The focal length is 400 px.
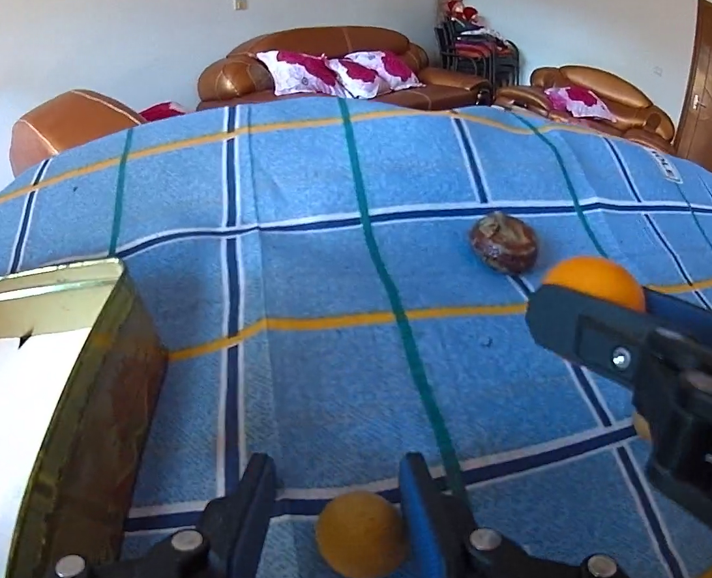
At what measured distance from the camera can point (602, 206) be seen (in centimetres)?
26.0

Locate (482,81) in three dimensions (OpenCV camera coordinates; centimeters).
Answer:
(108.2, -182.8, 299.2)

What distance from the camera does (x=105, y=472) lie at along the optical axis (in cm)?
10.1

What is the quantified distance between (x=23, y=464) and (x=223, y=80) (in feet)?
7.970

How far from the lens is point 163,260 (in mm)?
209

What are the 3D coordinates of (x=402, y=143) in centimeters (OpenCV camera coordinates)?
(3.1, -9.7, 25.0)

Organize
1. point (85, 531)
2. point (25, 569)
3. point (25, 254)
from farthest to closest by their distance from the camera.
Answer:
point (25, 254) > point (85, 531) > point (25, 569)

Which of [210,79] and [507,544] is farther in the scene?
[210,79]

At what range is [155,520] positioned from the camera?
106 mm

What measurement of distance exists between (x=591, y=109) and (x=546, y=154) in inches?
124.29

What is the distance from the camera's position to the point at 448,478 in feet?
0.400

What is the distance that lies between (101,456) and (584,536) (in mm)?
167

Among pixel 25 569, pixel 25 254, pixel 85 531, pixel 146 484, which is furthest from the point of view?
pixel 25 254

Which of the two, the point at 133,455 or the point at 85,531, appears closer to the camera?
the point at 85,531

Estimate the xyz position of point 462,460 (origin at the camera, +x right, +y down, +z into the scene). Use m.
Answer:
(0.038, 0.059, 0.127)

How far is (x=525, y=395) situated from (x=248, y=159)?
208 millimetres

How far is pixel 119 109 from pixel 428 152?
110.0cm

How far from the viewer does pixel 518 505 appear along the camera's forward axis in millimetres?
113

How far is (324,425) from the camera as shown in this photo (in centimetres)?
13.7

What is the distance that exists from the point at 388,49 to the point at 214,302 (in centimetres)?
329.8

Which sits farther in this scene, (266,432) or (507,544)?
(266,432)

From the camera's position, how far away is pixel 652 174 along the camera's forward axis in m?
0.282

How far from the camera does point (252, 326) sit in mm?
176
